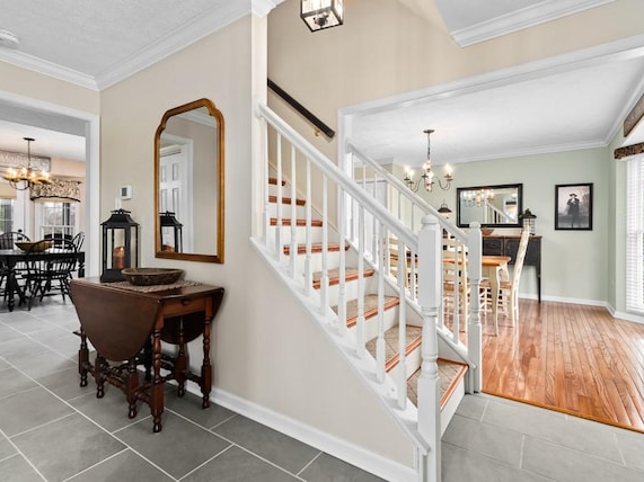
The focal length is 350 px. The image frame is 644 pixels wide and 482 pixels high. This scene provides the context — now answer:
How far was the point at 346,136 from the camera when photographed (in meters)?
2.81

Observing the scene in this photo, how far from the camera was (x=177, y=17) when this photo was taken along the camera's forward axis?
2170 mm

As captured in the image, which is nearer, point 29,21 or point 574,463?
point 574,463

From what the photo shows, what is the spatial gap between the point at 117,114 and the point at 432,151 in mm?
4459

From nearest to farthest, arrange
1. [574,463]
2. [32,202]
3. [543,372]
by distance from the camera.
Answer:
[574,463], [543,372], [32,202]

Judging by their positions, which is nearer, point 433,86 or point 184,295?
point 184,295

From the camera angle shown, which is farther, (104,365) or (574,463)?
(104,365)

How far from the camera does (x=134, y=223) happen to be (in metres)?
2.66

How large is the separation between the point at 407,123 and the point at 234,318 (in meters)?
3.41

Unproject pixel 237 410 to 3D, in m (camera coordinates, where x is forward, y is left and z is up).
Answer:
(2.02, 0.49, -0.98)

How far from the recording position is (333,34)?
9.54ft

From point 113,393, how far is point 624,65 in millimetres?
4640

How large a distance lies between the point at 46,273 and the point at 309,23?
17.7ft

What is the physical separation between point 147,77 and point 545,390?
3.59 m

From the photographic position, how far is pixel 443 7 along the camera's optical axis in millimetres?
2006

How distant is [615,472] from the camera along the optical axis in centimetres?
151

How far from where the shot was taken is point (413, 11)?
2.47 m

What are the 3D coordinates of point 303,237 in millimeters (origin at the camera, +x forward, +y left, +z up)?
(2521, 129, 29)

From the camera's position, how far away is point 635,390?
228cm

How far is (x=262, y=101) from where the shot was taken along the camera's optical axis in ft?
6.63

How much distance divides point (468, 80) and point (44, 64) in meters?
3.16

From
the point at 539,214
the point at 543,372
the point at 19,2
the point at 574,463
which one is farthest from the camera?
the point at 539,214

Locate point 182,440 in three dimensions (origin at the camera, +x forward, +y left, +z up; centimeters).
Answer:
(175, 70, -100)
